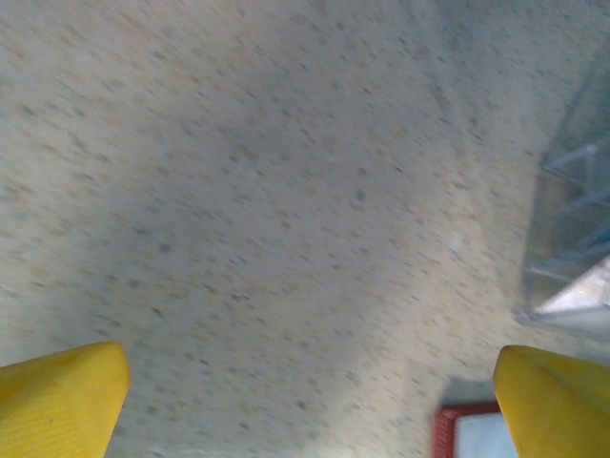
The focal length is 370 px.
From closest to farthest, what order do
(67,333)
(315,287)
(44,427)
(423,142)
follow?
(44,427), (67,333), (315,287), (423,142)

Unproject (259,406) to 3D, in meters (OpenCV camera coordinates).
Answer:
(-0.021, 0.082, 0.169)

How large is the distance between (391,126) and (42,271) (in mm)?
170

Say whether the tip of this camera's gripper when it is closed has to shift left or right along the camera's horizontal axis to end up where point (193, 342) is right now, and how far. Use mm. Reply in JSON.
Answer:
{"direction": "left", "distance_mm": 49}

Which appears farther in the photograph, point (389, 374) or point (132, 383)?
point (389, 374)

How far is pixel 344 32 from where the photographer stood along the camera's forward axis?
0.605 feet

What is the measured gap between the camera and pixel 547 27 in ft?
0.749

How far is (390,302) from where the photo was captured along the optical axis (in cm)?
19.1

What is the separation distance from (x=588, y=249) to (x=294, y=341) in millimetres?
166

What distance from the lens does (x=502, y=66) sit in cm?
21.7

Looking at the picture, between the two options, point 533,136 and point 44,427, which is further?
point 533,136

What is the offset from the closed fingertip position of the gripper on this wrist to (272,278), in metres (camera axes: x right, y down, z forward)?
(-0.016, -0.011, 0.079)

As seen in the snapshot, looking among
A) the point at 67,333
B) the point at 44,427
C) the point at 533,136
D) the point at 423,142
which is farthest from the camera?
the point at 533,136

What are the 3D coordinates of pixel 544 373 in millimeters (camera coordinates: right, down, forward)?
(48, 29, 74)

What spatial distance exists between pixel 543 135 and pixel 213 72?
0.199 m

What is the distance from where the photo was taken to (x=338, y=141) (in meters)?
0.183

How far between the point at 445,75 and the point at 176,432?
22.2 cm

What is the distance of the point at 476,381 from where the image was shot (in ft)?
0.685

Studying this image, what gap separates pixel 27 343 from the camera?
0.462ft

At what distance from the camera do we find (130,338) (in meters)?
0.152

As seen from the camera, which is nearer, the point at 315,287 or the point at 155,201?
the point at 155,201

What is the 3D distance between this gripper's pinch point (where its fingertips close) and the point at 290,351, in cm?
8.5

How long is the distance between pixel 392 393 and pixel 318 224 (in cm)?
9.6

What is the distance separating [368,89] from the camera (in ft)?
0.618

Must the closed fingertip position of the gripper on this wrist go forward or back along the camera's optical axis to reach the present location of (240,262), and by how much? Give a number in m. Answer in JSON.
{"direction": "forward", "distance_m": 0.074}

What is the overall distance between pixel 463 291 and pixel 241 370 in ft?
0.417

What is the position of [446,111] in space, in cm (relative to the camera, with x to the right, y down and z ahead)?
(7.8, -6.5, 20.4)
